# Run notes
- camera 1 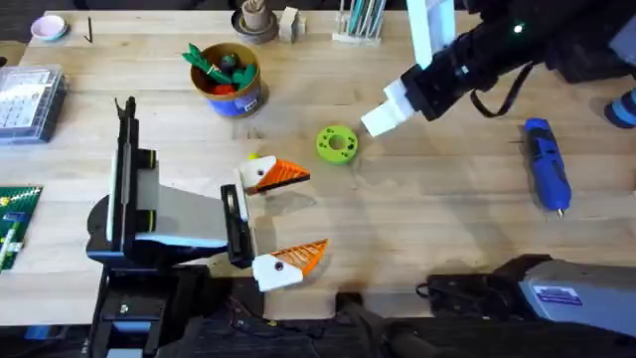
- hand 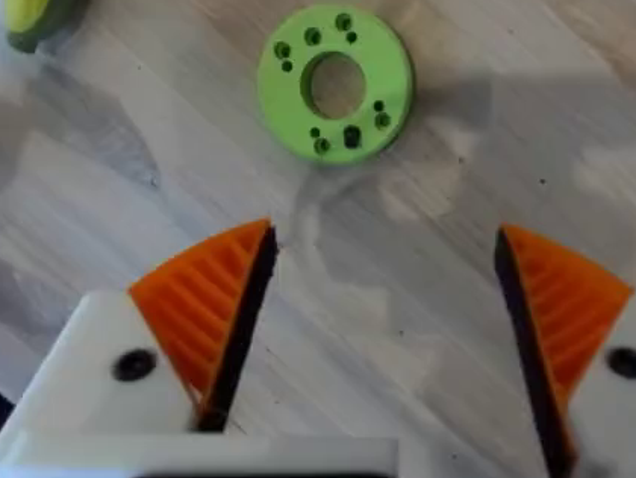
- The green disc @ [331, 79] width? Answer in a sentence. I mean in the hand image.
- The green disc @ [331, 79] measures 8.8 centimetres across.
